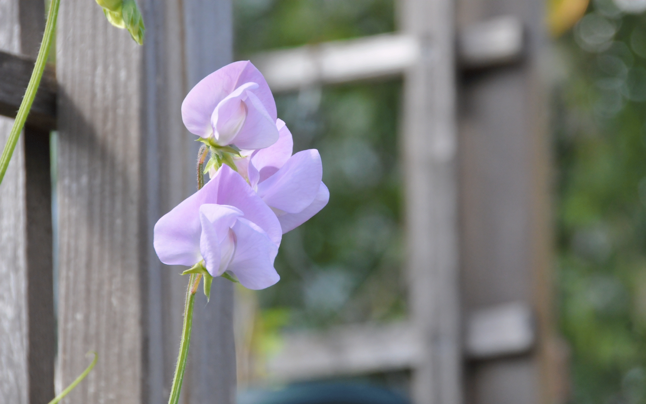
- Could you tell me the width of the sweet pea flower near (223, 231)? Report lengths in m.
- 0.034 m.
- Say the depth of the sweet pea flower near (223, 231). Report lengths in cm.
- 27.8 cm.
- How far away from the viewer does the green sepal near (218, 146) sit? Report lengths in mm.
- 301 mm.
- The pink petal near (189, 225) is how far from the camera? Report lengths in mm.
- 283 mm.
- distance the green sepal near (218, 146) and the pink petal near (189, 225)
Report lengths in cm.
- 3.0 cm.
